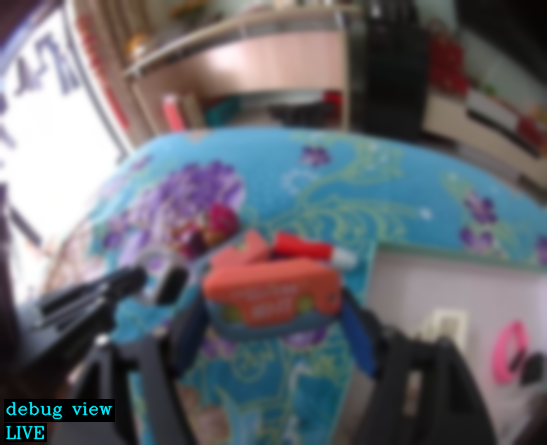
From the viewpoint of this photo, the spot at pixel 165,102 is 1.020 m away.
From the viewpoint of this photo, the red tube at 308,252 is 0.176 m away.
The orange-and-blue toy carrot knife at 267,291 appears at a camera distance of 0.097 m.
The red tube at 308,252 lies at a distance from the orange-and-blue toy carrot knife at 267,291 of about 0.086 m.
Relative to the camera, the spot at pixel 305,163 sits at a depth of 0.259 m.
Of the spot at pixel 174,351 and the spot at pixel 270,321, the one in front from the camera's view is the spot at pixel 174,351.
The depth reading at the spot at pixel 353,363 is 0.127 m.
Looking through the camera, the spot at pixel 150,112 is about 1.050 m away.
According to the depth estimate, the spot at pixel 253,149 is 0.303 m from the camera.
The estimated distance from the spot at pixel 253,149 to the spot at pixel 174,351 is 0.297 m.
